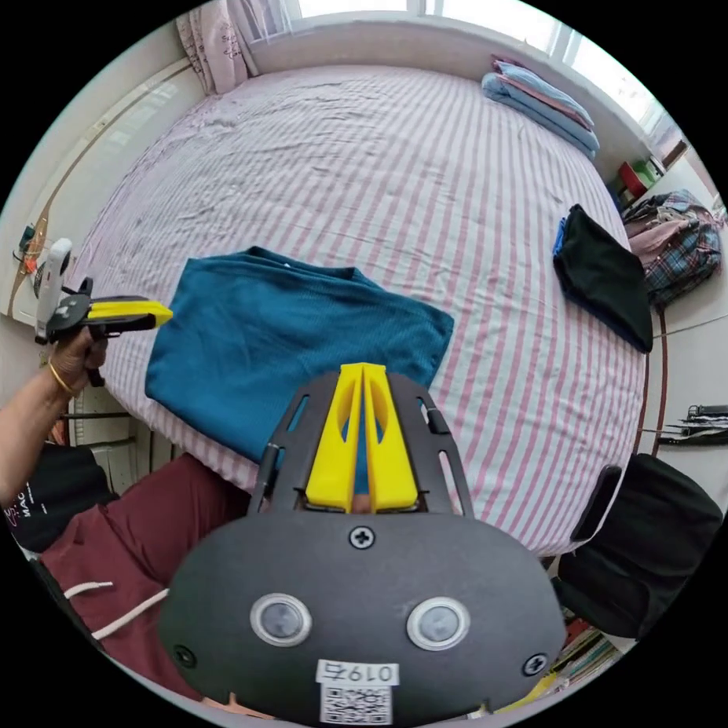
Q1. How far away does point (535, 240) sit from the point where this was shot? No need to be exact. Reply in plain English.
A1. From where the picture was taken, point (535, 240) is about 392 mm away.

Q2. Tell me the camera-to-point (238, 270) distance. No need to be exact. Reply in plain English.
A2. Point (238, 270) has a depth from the camera of 410 mm.

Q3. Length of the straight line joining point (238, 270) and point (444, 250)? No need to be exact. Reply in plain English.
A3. The distance from point (238, 270) to point (444, 250) is 440 mm.

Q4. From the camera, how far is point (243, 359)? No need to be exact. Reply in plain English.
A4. Relative to the camera, point (243, 359) sits at a depth of 388 mm.

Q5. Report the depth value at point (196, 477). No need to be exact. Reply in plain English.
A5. The depth of point (196, 477) is 375 mm.

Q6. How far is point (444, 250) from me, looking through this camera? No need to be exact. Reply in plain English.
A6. The range from the camera to point (444, 250) is 404 mm.

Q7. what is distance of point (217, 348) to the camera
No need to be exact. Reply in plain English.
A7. In this image, the depth of point (217, 348) is roughly 396 mm.

